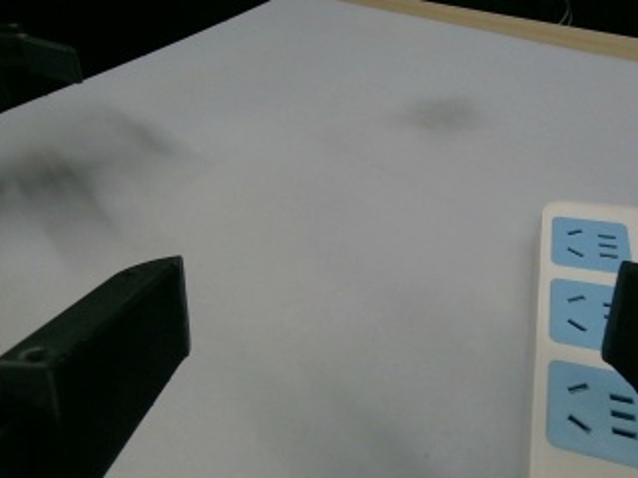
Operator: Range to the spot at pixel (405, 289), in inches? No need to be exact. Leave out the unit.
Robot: 9
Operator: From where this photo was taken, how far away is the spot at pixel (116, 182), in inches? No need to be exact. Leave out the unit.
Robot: 15
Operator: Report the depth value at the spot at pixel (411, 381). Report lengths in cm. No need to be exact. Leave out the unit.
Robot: 20
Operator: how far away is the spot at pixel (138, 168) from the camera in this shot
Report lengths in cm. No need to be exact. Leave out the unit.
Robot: 39
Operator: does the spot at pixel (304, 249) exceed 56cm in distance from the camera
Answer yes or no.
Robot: No
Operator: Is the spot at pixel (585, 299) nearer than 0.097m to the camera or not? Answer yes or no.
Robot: No
